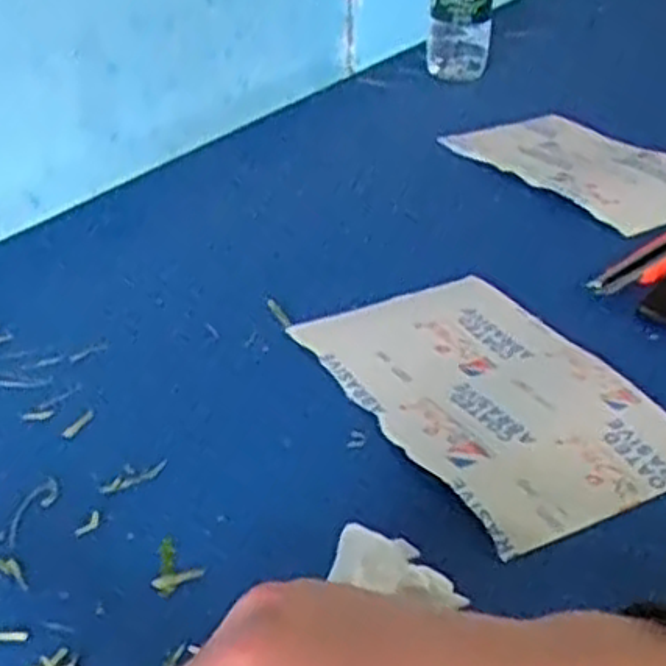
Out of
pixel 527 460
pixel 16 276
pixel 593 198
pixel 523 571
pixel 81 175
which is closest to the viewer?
pixel 523 571

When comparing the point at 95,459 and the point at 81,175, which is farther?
the point at 81,175

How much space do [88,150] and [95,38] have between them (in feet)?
0.673

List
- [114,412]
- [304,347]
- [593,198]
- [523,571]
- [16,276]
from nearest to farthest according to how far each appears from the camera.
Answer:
[523,571]
[114,412]
[304,347]
[16,276]
[593,198]

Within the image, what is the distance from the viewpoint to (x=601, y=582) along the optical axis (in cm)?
43.9

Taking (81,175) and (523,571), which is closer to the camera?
(523,571)

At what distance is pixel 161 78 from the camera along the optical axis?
196.3 centimetres

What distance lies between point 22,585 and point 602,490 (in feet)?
0.897

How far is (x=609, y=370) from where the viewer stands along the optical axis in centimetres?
55.7

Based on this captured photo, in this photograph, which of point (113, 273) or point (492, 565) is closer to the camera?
point (492, 565)

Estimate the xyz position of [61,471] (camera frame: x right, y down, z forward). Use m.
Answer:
(-0.136, 0.070, 0.504)

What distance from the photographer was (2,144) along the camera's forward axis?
1.698 meters

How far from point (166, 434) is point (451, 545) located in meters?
0.170

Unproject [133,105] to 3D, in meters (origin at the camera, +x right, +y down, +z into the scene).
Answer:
(-0.387, -0.443, 1.922)

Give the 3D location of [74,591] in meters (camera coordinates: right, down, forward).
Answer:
(-0.112, 0.112, 0.434)

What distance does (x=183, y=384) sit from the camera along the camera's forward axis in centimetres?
56.9

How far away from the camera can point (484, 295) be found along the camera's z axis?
640mm

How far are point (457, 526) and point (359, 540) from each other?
0.055 m

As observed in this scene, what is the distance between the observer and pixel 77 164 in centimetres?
181.8

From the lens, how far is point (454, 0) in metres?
1.010

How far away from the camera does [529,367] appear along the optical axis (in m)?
0.568

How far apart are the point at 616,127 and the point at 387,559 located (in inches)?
48.10

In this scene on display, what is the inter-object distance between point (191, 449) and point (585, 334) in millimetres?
255
